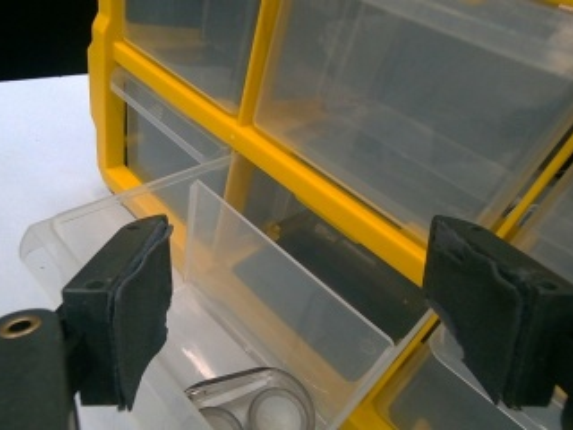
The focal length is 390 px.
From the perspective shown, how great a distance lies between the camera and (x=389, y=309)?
169mm

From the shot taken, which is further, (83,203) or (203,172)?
(83,203)

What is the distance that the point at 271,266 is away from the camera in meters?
0.17

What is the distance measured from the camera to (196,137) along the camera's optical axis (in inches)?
8.38

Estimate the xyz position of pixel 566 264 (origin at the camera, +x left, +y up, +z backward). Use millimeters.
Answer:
(-85, -15, -123)

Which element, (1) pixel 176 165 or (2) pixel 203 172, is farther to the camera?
(1) pixel 176 165

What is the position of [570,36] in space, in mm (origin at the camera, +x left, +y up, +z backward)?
(-72, 45, -102)

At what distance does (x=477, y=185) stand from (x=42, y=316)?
0.13 meters

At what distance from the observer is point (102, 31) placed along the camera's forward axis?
23.6 centimetres

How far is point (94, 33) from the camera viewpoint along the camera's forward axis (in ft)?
0.79

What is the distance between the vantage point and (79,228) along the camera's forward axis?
5.47 inches

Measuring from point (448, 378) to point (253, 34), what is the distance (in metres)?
0.17

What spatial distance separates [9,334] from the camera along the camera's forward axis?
0.06m

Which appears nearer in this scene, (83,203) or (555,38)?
(555,38)

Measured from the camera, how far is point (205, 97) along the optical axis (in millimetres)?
207

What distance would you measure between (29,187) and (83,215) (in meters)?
0.20

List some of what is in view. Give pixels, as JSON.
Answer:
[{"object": "clear drawer", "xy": [271, 296]}]

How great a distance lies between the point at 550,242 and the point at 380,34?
8.7 cm
